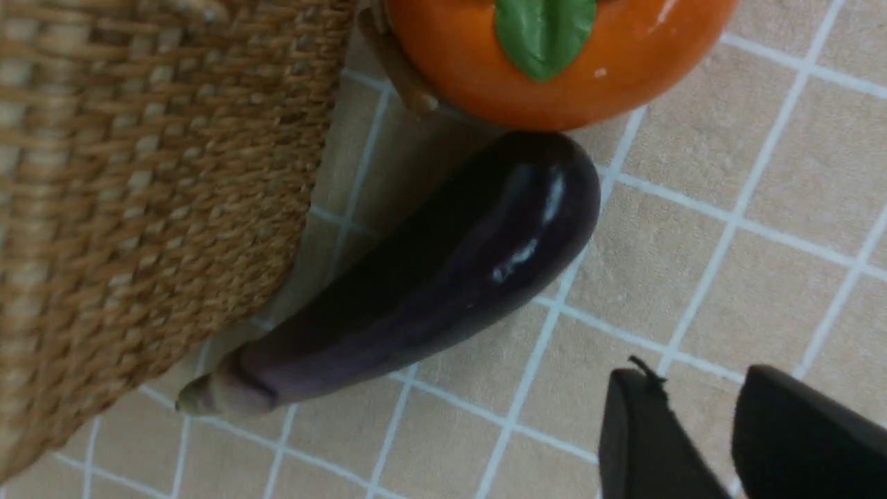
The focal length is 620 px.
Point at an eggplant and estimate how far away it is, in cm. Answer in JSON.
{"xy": [490, 238], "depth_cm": 16.0}
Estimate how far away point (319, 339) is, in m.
0.182
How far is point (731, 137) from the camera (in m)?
0.192
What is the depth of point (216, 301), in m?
0.178
